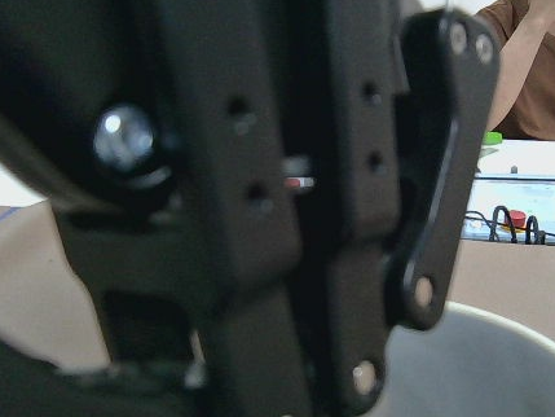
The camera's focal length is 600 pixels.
the surface at [338, 264] observed depth	9.7 centimeters
the surface at [135, 334] range from camera	9.7 centimeters
the surface at [318, 307] camera range	9.9 centimeters
